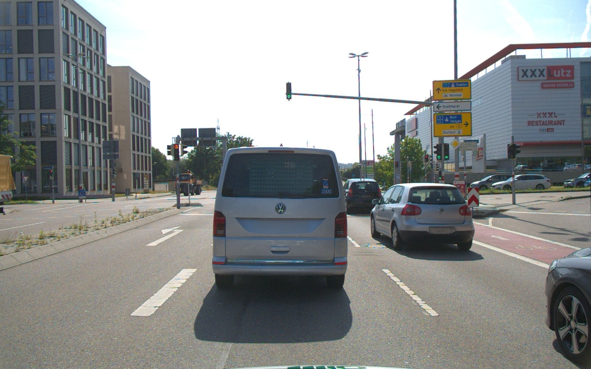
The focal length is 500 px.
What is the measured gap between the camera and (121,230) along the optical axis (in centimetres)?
1439

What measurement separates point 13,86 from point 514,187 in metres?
62.0

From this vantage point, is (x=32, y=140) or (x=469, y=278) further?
(x=32, y=140)

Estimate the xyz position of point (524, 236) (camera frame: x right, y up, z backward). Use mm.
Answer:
(6140, -1437, -13585)

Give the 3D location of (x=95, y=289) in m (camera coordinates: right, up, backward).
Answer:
(-2.86, -1.44, -6.95)

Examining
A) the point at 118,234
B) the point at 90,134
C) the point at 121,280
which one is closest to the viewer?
the point at 121,280

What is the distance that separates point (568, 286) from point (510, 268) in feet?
15.1

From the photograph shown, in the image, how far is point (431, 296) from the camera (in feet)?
22.0

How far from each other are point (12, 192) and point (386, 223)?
49.1ft

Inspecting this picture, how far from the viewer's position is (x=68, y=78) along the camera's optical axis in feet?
225

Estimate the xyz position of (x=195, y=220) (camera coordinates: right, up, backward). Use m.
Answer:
(-3.92, -1.38, -18.64)

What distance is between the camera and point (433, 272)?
8.29m

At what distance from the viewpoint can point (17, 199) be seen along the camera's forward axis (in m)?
19.5

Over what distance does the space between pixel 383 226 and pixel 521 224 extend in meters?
6.71

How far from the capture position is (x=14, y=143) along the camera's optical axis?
54.4m

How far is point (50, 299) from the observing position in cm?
635

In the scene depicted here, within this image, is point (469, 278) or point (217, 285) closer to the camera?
point (217, 285)

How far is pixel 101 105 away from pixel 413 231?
78488 mm

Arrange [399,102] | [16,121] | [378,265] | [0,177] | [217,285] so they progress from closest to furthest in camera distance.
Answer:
[217,285] → [378,265] → [0,177] → [399,102] → [16,121]

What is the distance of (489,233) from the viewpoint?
1432cm

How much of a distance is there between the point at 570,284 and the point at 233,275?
144 inches

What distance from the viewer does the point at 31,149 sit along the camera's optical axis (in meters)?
55.3

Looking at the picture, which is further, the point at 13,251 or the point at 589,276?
the point at 13,251
